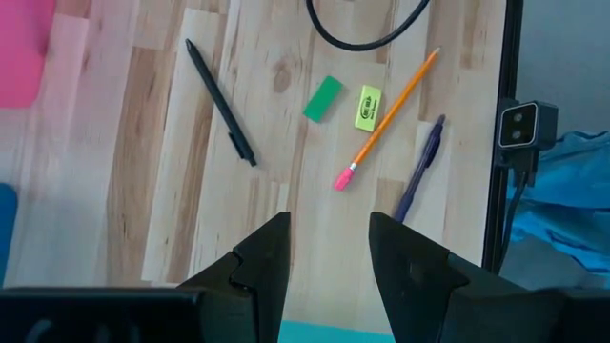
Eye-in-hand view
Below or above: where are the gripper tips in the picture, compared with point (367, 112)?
Below.

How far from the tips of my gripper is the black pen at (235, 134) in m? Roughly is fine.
0.23 m.

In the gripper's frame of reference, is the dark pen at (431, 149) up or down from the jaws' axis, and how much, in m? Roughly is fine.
0.03 m down.

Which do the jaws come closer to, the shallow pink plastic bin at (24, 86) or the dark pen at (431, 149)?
The dark pen.

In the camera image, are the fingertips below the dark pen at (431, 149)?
Yes.

